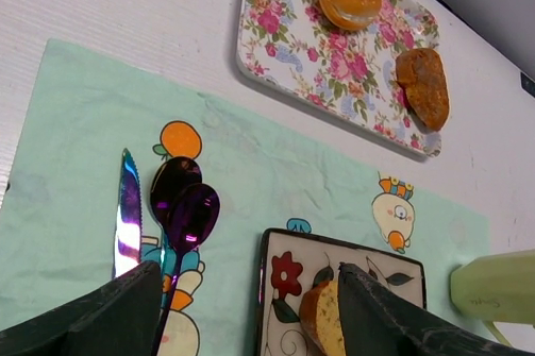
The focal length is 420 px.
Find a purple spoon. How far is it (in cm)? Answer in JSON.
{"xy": [194, 209], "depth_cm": 30.8}
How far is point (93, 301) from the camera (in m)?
0.103
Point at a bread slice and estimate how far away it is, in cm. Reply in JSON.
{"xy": [421, 77], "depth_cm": 50.0}
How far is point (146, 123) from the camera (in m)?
0.323
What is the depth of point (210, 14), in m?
0.374
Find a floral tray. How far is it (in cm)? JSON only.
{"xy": [338, 71], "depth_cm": 45.2}
